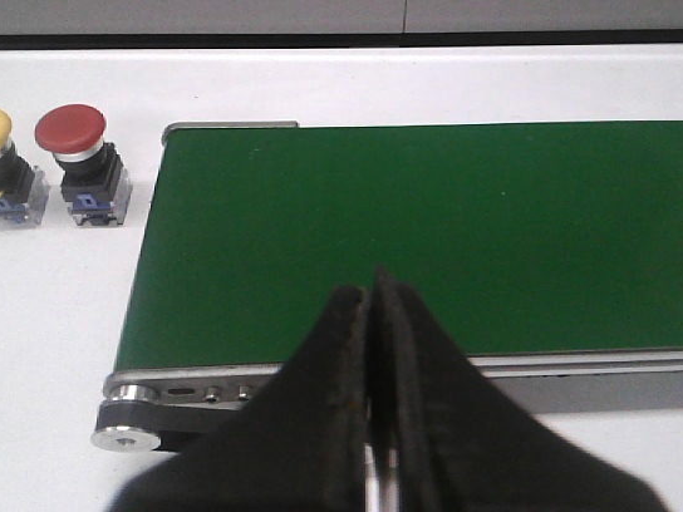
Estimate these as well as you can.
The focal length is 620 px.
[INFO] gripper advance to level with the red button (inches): 9.7
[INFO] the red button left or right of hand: left
